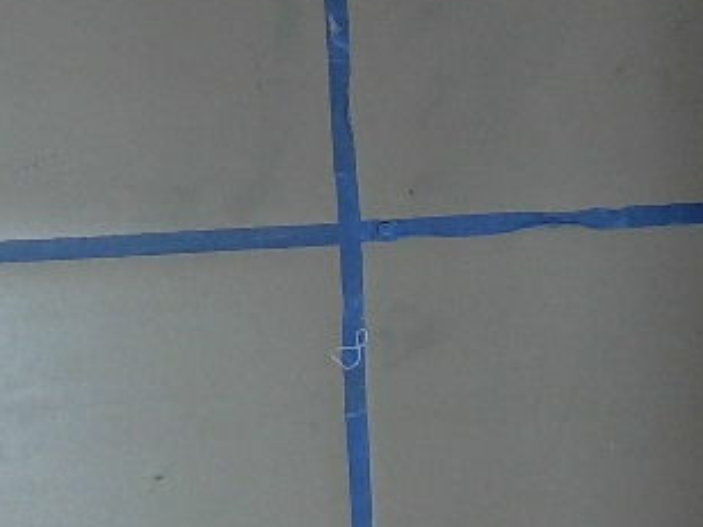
From the camera, how far is point 28,174 in metres? Return JSON.
Answer:
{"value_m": 0.470}
I'd like the distance from the camera to point 138,254. Give it in metres. Return JSON.
Answer:
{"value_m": 0.477}
What is the distance between the camera and point 192,450 in metres? Return JSON.
Answer:
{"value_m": 0.489}
What distance is there between point 380,418 and point 69,160 in metres? Return JSON.
Answer:
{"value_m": 0.184}
Where along the depth axis is point 128,96, counting from the camera in metres? Return JSON.
Answer:
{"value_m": 0.469}
Point 69,160 is how far from the camera in metres? Return JSON.
Answer:
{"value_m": 0.471}
Along the viewing direction, how far away is point 42,516 in metres? Return JSON.
Answer:
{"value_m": 0.488}
